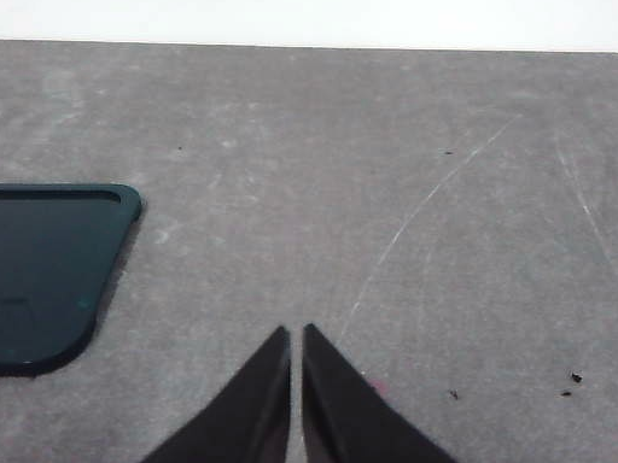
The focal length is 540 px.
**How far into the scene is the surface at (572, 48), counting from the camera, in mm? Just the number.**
690

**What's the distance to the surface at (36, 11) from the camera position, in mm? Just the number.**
654

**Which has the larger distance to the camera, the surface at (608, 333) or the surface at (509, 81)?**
surface at (509, 81)

